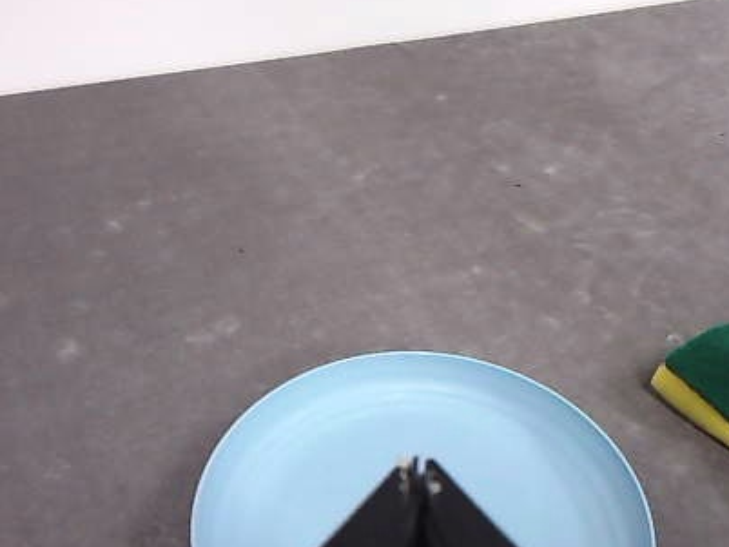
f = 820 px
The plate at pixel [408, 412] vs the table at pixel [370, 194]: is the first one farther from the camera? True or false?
False.
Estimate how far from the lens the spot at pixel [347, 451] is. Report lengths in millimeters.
About 410mm.
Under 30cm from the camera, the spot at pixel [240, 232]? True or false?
False.
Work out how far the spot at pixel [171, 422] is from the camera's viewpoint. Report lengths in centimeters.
About 43.2cm.
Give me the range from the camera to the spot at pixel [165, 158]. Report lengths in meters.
About 0.659m.
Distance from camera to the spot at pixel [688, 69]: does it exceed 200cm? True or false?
False.
